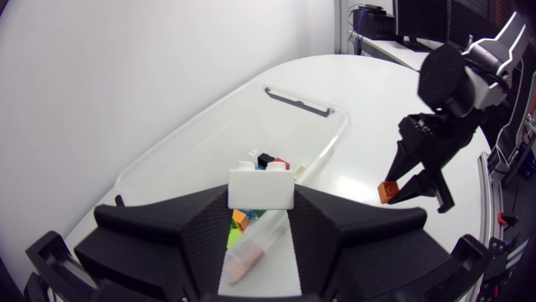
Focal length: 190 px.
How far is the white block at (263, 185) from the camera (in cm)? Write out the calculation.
Physical size ≈ 3.3 cm
Opposite edges: (228, 185), (293, 185)
Apparent size = 293 − 228 = 65 px
Distance from the camera = focal length × physical size / apparent size = 190 × 3.3 / 65 = 9.6 cm
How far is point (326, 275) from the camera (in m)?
0.044
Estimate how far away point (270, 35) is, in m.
0.749
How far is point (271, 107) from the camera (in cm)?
32.2
